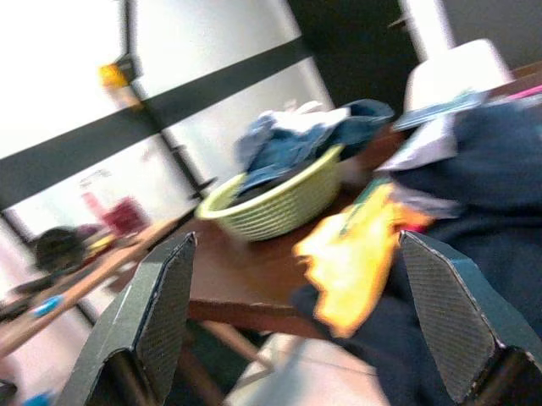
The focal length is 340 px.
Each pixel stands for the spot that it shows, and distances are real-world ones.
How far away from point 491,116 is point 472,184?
63 millimetres

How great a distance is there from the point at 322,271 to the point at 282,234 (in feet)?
0.770

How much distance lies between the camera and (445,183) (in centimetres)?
29.2

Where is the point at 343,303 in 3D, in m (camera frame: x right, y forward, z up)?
(0.063, 0.294, -0.088)

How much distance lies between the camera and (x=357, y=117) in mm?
573

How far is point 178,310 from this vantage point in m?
0.088

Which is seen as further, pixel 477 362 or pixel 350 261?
pixel 350 261

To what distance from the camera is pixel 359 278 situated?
296 mm

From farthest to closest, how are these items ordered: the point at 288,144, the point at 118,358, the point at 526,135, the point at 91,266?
the point at 91,266 > the point at 288,144 > the point at 526,135 > the point at 118,358

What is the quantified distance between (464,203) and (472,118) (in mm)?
73

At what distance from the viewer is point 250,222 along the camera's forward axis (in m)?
0.567

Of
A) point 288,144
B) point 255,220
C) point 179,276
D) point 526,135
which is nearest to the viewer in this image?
point 179,276

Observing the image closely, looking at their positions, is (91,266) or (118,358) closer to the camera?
(118,358)

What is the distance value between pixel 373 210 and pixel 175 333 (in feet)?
0.962

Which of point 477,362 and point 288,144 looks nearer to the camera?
point 477,362

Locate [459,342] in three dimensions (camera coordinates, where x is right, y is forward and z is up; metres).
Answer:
(0.043, 0.079, -0.033)

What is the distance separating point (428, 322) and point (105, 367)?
0.080 meters

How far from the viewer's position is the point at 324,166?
550 mm

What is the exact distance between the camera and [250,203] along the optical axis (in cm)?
53.1

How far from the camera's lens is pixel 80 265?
3.589 feet

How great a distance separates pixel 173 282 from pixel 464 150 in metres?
0.274

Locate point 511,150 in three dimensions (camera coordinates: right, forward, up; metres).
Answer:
(0.184, 0.264, 0.037)

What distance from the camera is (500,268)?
24.0cm
